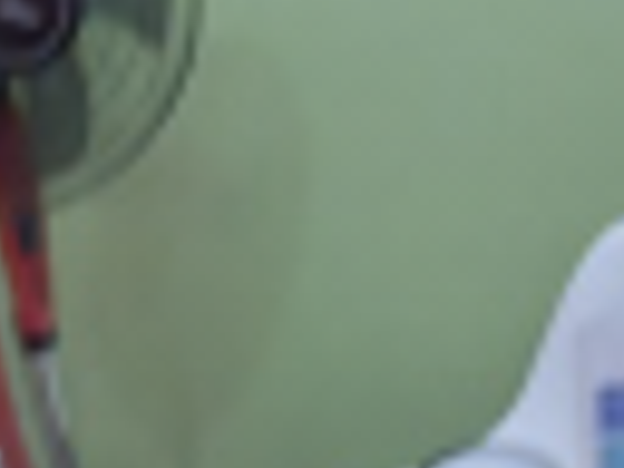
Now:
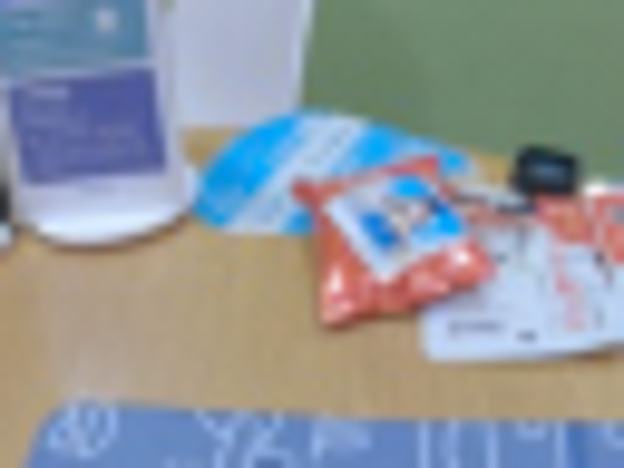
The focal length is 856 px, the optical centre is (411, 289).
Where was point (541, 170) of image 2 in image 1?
out of view
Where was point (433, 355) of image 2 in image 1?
out of view
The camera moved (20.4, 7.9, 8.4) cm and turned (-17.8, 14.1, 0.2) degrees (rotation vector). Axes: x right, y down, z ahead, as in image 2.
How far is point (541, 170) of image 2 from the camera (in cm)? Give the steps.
Same point in image 1: out of view, so can't triangulate
Estimated depth ~ 51.1 cm
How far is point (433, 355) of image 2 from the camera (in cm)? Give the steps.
Same point in image 1: out of view, so can't triangulate
Estimated depth ~ 39.3 cm
